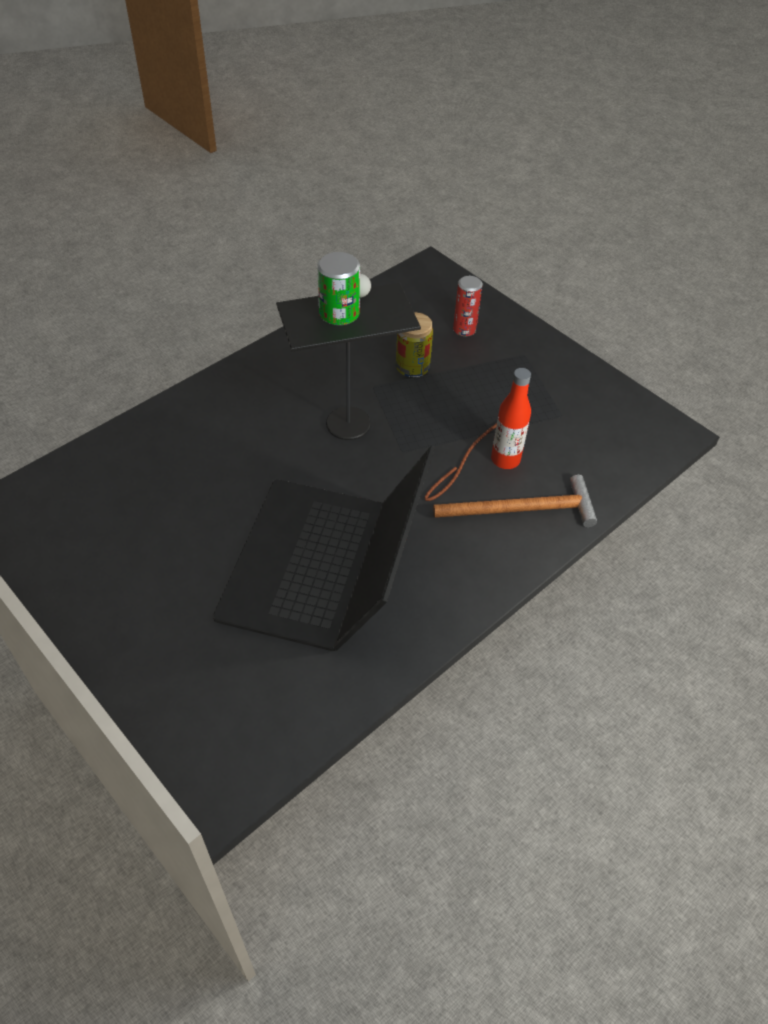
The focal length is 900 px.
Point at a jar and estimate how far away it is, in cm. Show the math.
Location: (415, 349)
Opposite edges: (397, 343), (431, 346)
Span in pixels = sqrt((431 - 397)^2 + (346 - 343)^2) = 34 px
Real span: about 7.2 cm
Distance from the camera = focal length * real span / span in pixels = 900 * 7.2 / 34 = 190.6 cm
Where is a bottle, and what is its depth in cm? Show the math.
Location: (512, 423)
Opposite edges: (498, 415), (528, 421)
Span in pixels = sqrt((528 - 498)^2 + (421 - 415)^2) = 31 px
Real span: about 5.8 cm
Distance from the camera = focal length * real span / span in pixels = 900 * 5.8 / 31 = 168.4 cm
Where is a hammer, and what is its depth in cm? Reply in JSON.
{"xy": [527, 504], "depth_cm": 172.1}
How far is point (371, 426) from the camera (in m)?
1.870
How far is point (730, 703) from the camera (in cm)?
230.7
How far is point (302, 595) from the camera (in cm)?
159.2
